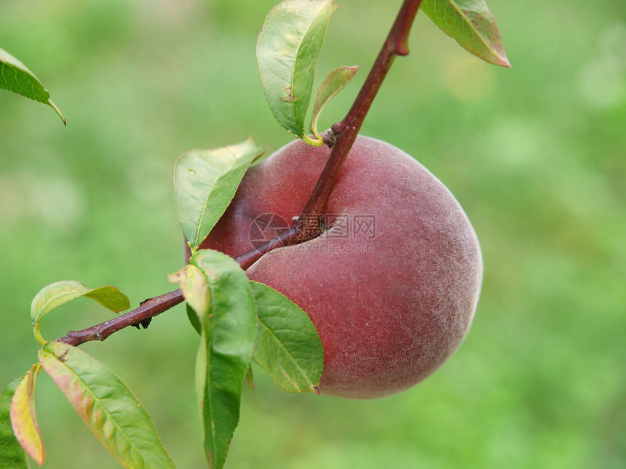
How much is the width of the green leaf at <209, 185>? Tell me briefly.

For the green leaf at <209, 185>, the width is 17 millimeters.

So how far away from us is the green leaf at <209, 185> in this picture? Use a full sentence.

Judging by eye, the green leaf at <209, 185> is 221 millimeters from the camera.

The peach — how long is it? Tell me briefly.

Measured end to end, the peach is approximately 67 millimeters.

